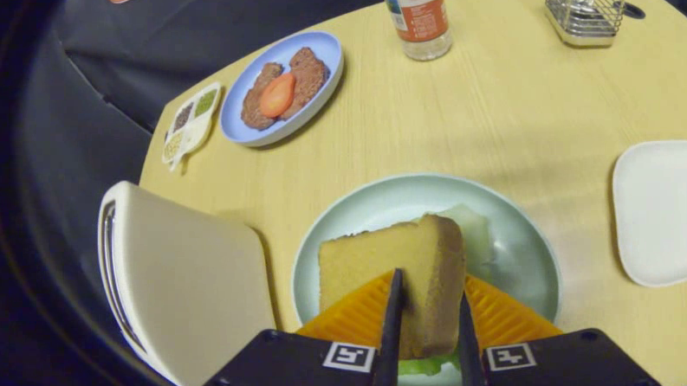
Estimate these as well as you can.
> i need the depth for the spot at (597, 163)
Answer in cm. Answer in a sentence.
From where the picture was taken, the spot at (597, 163) is about 16.1 cm away.
> what depth is the spot at (278, 186) at
Answer in cm. Answer in a sentence.
The distance from the camera to the spot at (278, 186) comes out to 30.8 cm.
> Which one is less deep in the scene, the spot at (231, 273) or the spot at (289, 213)? Answer in a sentence.
Out of the spot at (231, 273) and the spot at (289, 213), closest to the camera is the spot at (231, 273).
> i need the depth for the spot at (576, 230)
Answer in cm. Answer in a sentence.
The camera sees the spot at (576, 230) at a depth of 15.7 cm.
> Which is the more faraway one, the spot at (224, 160) or the spot at (577, 178)? Answer in a sentence.
Of the spot at (224, 160) and the spot at (577, 178), the one farther from the camera is the spot at (224, 160).
> Calculate the distance from the spot at (597, 163) to the spot at (289, 213). Answer in cm. Answer in a sentence.
The spot at (597, 163) and the spot at (289, 213) sit about 29.9 cm from each other.
